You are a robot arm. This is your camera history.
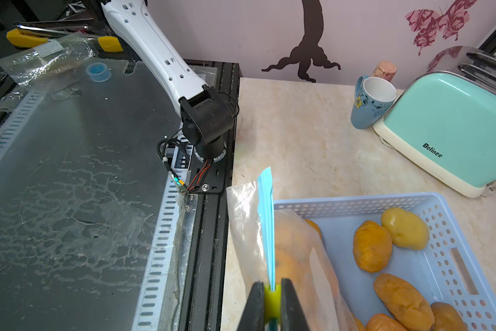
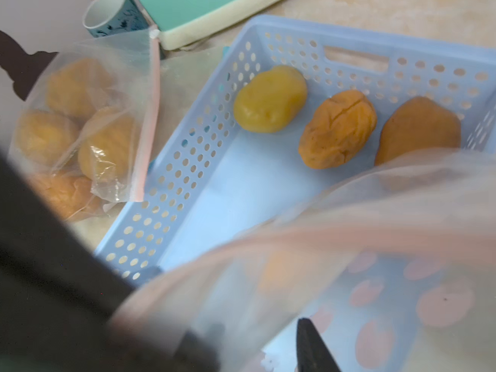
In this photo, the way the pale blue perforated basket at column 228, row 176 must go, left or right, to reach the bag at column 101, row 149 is left.
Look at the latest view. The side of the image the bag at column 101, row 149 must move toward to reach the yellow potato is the right.
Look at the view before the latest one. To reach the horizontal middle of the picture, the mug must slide left.
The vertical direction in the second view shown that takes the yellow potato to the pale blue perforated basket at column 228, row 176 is down.
